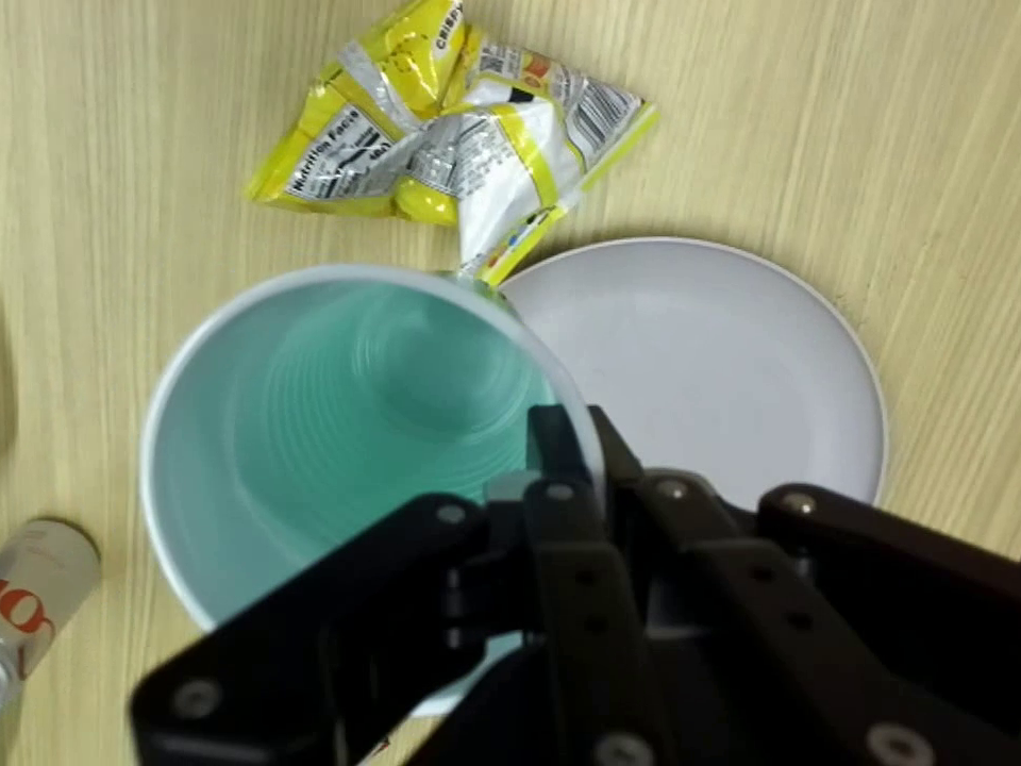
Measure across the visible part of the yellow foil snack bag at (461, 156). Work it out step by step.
Real span: about 12.1 cm
Edges: (318, 79), (565, 212)
Span in the image = sqrt((565 - 318)^2 + (212 - 79)^2) = 281 px
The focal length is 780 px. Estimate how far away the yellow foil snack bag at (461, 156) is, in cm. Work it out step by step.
Depth = focal length * real span / span in the image = 780 * 12.1 / 281 = 33.6 cm
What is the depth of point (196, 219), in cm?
39.4
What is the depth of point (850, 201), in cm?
38.0
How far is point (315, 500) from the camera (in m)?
0.212
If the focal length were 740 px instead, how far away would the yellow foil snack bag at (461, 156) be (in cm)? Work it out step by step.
Depth = focal length * real span / span in the image = 740 * 12.1 / 281 = 31.9 cm
